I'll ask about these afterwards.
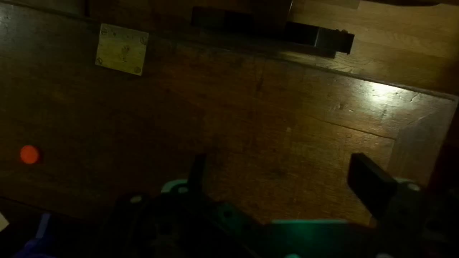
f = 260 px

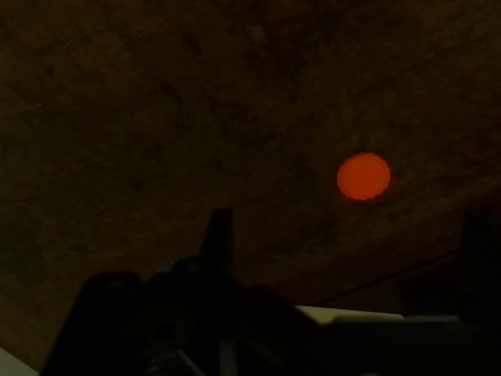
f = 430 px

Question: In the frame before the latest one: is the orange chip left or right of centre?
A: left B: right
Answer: A

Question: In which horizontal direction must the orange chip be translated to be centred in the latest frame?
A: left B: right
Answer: A

